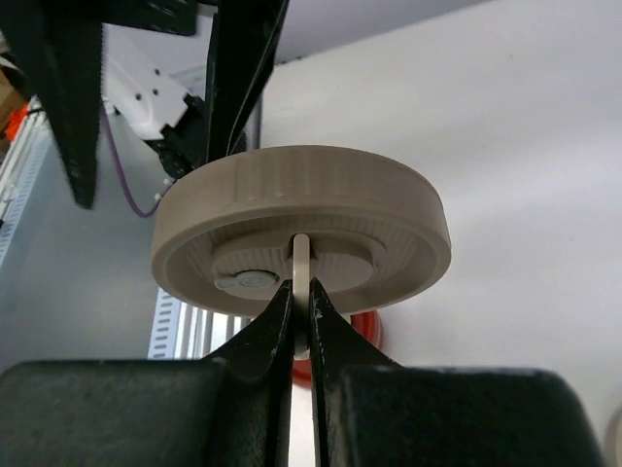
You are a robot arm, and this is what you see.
Q: Along the viewing direction, how far away is the surface at (x=497, y=345), in inches?
A: 14.0 in.
Q: Is the surface at (x=428, y=366) less than 20 in from the camera? True or false?
A: True.
Q: How far is the surface at (x=276, y=72) located from the surface at (x=428, y=366), in inches?
A: 20.9 in.
Q: I'd like to know which is nearer the camera: the surface at (x=410, y=341) or the surface at (x=434, y=196).
A: The surface at (x=434, y=196).
Q: Which lies at the greater depth: the surface at (x=447, y=213) or the surface at (x=276, y=72)?
A: The surface at (x=276, y=72).
Q: How far from the surface at (x=497, y=345) is the surface at (x=560, y=94), in inches?
A: 12.6 in.
Q: How far does the surface at (x=560, y=94) lie from the point of view of this shot, in inches?
A: 18.0 in.
